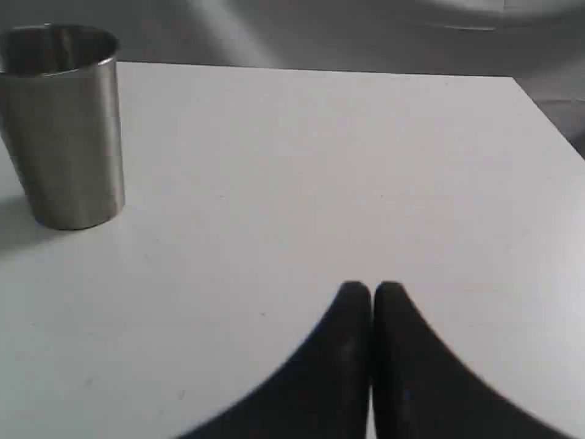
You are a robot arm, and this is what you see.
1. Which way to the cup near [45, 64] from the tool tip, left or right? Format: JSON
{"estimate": "left"}
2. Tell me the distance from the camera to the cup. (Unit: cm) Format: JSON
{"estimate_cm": 38.4}
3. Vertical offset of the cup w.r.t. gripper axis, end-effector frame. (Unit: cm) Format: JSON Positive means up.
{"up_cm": 2.0}
